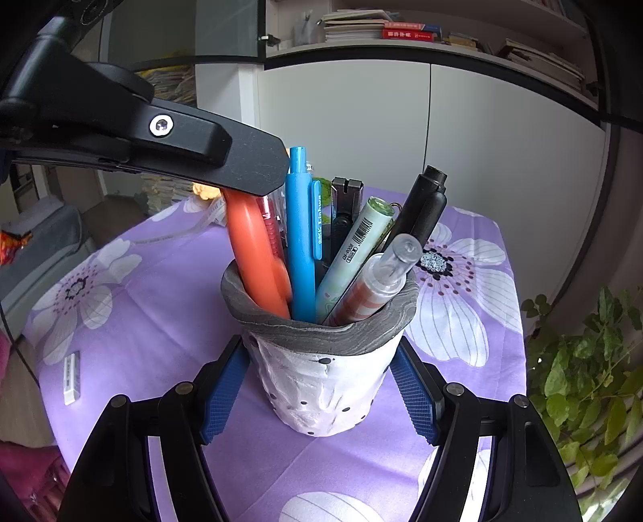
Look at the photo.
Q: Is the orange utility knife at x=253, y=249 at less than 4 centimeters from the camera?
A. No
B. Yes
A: A
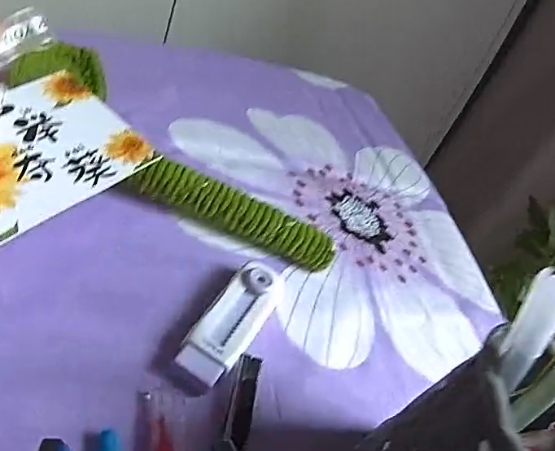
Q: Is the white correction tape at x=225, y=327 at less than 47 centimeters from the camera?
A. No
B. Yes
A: B
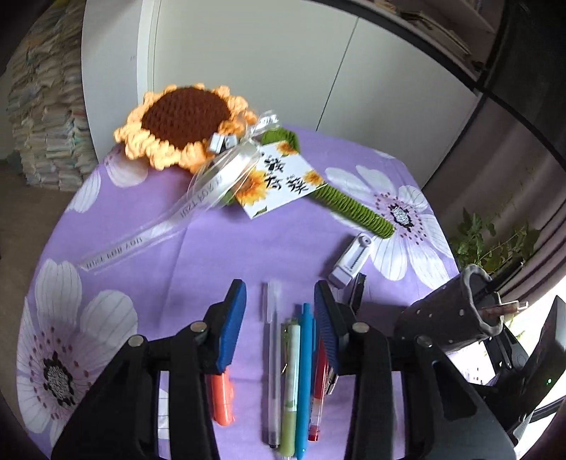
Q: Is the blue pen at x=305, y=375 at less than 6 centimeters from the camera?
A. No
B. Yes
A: A
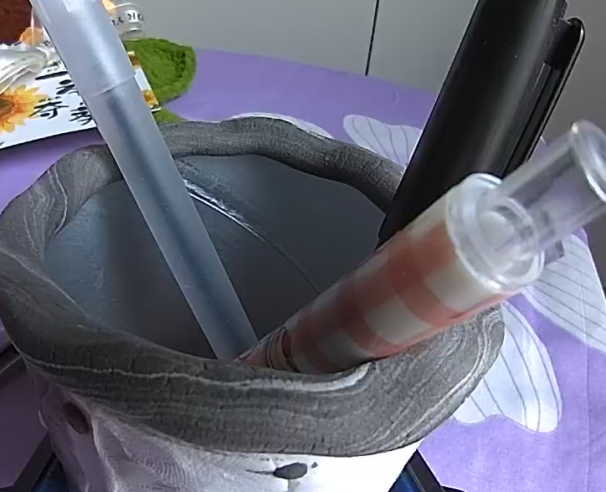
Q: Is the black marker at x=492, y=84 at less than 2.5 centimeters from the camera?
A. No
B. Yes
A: A
